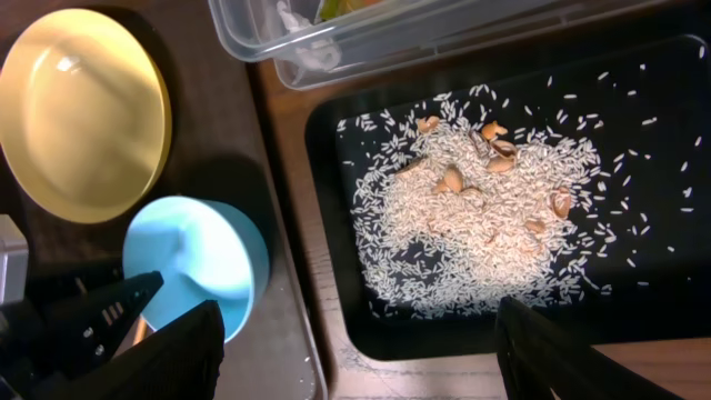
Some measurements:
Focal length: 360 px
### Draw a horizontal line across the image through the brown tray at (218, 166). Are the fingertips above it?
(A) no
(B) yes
A

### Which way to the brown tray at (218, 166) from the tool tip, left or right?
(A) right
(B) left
B

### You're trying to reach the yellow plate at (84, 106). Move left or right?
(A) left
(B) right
A

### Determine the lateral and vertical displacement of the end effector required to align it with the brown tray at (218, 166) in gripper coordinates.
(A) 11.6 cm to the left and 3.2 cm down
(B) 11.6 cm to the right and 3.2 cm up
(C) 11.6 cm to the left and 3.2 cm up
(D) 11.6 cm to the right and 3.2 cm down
A

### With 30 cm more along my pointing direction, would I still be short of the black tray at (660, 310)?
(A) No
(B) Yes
A

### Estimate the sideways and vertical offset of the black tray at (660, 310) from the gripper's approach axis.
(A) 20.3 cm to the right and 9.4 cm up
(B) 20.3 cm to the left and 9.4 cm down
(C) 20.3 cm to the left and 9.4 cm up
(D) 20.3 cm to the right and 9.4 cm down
D

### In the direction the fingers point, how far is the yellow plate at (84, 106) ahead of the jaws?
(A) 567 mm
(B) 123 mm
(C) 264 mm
C

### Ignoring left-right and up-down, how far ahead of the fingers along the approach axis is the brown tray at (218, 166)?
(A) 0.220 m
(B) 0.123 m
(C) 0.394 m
A

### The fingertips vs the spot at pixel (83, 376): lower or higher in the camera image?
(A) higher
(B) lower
A

